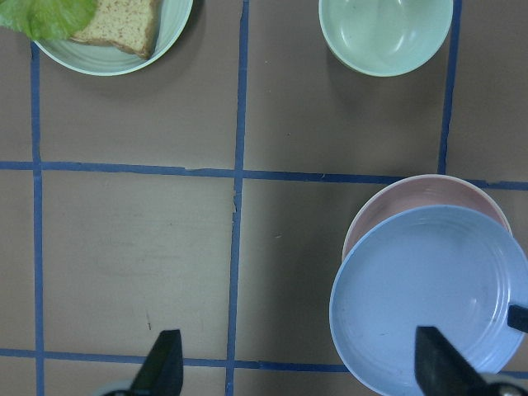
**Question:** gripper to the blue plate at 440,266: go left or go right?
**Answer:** Right

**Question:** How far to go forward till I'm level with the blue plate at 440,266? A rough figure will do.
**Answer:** 0.25 m

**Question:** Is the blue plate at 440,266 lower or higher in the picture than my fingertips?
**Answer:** Higher

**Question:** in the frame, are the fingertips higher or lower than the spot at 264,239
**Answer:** Lower

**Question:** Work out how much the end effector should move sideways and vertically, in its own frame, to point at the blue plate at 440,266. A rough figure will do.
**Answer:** Right: 0.18 m; down: 0.04 m

